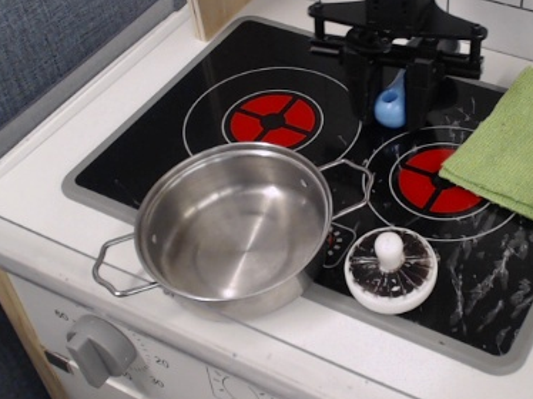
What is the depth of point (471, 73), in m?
0.488
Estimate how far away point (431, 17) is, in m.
0.489
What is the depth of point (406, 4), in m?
0.467
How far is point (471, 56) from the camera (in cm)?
48.4
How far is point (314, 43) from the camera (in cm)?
50.8
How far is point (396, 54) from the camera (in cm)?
49.6
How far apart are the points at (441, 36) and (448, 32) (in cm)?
0.5
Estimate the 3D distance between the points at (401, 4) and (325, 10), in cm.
5.1
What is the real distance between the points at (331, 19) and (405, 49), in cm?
4.6
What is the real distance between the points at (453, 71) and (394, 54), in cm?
3.6
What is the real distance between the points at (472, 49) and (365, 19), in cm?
6.3
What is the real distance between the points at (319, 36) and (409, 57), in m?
0.056
